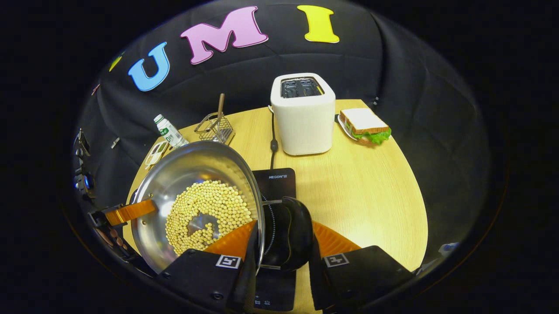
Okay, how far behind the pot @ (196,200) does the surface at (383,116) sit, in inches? ~16.3 in
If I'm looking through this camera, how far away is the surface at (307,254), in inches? ~3.1 in
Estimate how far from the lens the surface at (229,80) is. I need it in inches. ~20.4 in
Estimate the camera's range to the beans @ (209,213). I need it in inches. ~7.1 in
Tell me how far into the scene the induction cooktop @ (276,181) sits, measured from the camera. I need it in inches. ~10.0 in
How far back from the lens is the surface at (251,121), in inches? ~19.7 in
